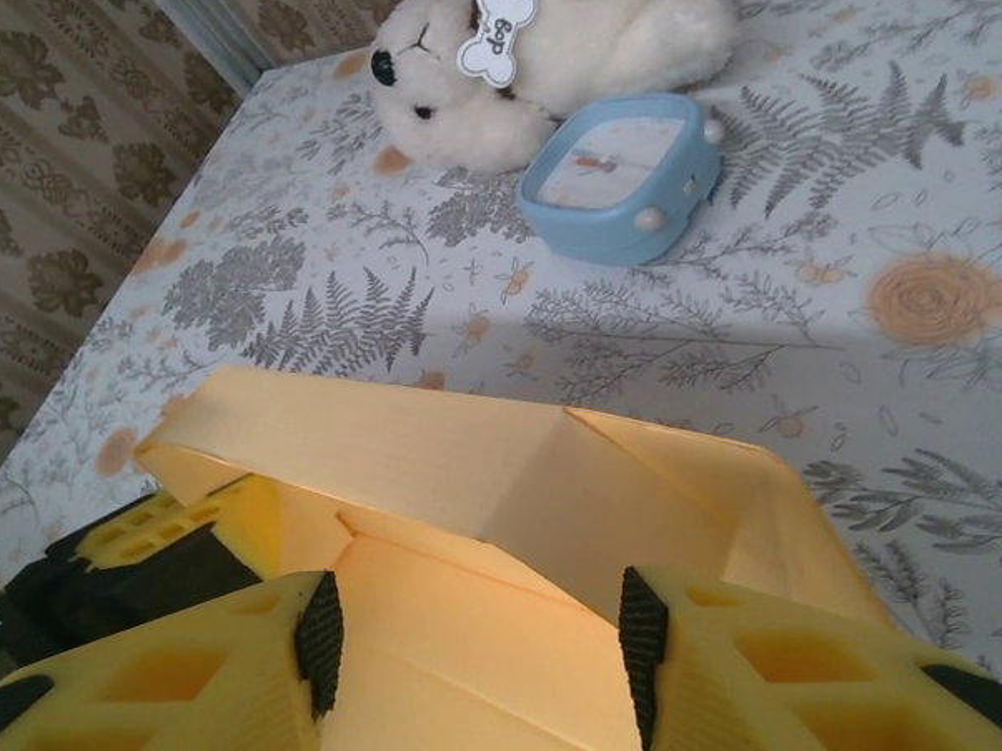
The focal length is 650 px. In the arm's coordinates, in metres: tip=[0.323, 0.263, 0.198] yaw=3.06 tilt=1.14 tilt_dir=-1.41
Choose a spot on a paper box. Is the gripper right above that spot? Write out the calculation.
Paper box: at (478, 525)
Where the gripper would land: (723, 729)
Error right in the picture ~ -0.013 m
Error up in the picture ~ 0.022 m
Picture right, in the arm's axes = (cos(yaw), sin(yaw)) = (cos(3.06), sin(3.06)) = (-0.997, 0.082)
Picture up, in the arm's axes = (-sin(yaw), cos(yaw)) = (-0.082, -0.997)
Move = error right * picture right + error up * picture up = -0.013 * (-0.997, 0.082) + 0.022 * (-0.082, -0.997) = (0.011, -0.023) m
New position = tip + move = (0.323, 0.263) + (0.011, -0.023) = (0.334, 0.240) m
Distance to move = sqrt(0.011**2 + (-0.023)**2) = 0.025 m
Lined up (within 0.02 m)? 0.025 >= 0.02, so no
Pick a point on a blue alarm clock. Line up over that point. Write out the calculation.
Blue alarm clock: at (611, 192)
Where the gripper would land: (723, 729)
Error right in the picture ~ 0.008 m (as if seen from straight overhead; perspective puts the point's pixel left of the landing spot)
Error up in the picture ~ 0.234 m
Picture right, in the arm's axes = (cos(yaw), sin(yaw)) = (cos(3.06), sin(3.06)) = (-0.997, 0.082)
Picture up, in the arm's axes = (-sin(yaw), cos(yaw)) = (-0.082, -0.997)
Move = error right * picture right + error up * picture up = 0.008 * (-0.997, 0.082) + 0.234 * (-0.082, -0.997) = (-0.027, -0.233) m
New position = tip + move = (0.323, 0.263) + (-0.027, -0.233) = (0.296, 0.030) m
Distance to move = sqrt((-0.027)**2 + (-0.233)**2) = 0.235 m
Lined up already (within 0.02 m)? 0.235 >= 0.02, so no
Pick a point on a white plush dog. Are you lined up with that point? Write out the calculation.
White plush dog: at (623, 22)
Where the gripper would land: (723, 729)
Error right in the picture ~ 0.039 m (as if seen from straight overhead; perspective puts the point's pixel left of the landing spot)
Error up in the picture ~ 0.324 m
Picture right, in the arm's axes = (cos(yaw), sin(yaw)) = (cos(3.06), sin(3.06)) = (-0.997, 0.082)
Picture up, in the arm's axes = (-sin(yaw), cos(yaw)) = (-0.082, -0.997)
Move = error right * picture right + error up * picture up = 0.039 * (-0.997, 0.082) + 0.324 * (-0.082, -0.997) = (-0.065, -0.320) m
New position = tip + move = (0.323, 0.263) + (-0.065, -0.320) = (0.258, -0.057) m
Distance to move = sqrt((-0.065)**2 + (-0.320)**2) = 0.327 m
Lined up (within 0.02 m)? 0.327 >= 0.02, so no
